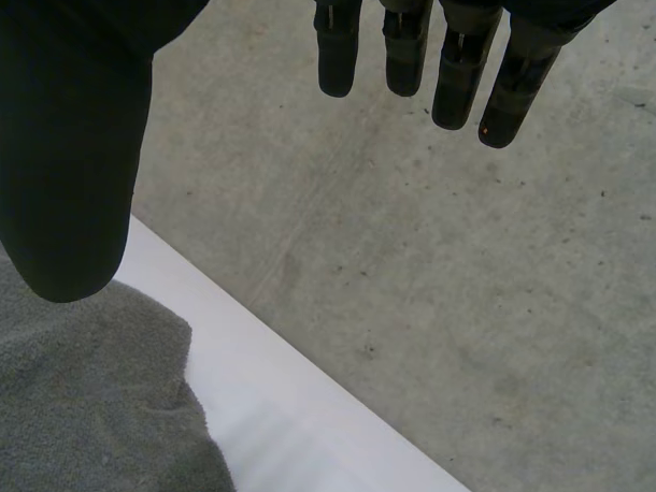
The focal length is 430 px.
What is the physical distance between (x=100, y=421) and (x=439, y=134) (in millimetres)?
546

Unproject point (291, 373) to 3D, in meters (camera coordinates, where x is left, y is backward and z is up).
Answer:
(0.052, -0.617, -0.185)

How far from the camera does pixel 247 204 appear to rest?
2.379ft

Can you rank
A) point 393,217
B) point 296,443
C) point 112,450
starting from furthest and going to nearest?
point 393,217 → point 296,443 → point 112,450

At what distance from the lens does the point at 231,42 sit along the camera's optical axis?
0.732 m

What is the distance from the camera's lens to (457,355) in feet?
2.035

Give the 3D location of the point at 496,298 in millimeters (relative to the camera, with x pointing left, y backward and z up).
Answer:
(-238, -604, -74)

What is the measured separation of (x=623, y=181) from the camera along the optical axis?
0.555 meters

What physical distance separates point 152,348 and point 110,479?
0.127 metres

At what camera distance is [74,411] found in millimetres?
314

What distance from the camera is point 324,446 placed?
0.506 m

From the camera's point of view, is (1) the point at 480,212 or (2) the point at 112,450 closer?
(2) the point at 112,450

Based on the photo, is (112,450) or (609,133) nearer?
(112,450)

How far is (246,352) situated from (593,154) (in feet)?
1.780

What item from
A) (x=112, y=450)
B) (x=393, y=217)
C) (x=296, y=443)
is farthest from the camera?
(x=393, y=217)

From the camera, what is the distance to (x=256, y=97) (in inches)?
28.28

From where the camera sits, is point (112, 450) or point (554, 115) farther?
point (554, 115)

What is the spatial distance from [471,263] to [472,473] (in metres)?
0.304

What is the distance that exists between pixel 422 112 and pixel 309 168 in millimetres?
195

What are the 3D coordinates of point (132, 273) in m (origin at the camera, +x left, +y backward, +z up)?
(0.284, -0.610, -0.040)

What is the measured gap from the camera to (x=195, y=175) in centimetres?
75.7

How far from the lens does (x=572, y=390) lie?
57.5 cm

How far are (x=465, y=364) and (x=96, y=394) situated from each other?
480 mm
